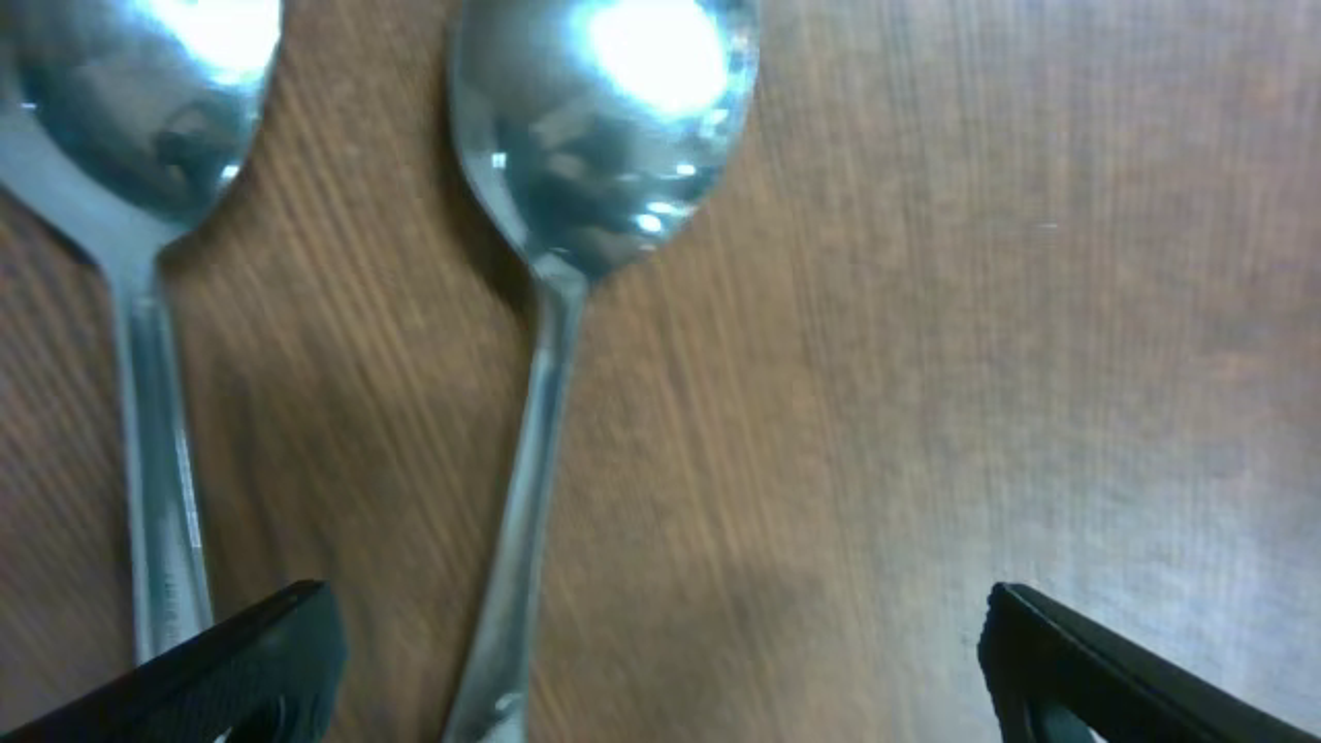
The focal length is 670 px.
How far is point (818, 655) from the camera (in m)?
0.146
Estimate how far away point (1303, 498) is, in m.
0.137
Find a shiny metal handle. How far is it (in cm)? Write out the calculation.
Pixel: (172, 597)
Edge pixels: (126, 464), (188, 459)
Size in the image = √((188 − 126)² + (464 − 459)²) = 62 px
Real size ≈ 1.1 cm
Distance = focal length × real size ÷ size in the image = 670 × 1.1 ÷ 62 = 11.9 cm
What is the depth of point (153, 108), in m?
0.092
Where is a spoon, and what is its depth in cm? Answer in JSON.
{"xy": [135, 75], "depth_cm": 9.0}
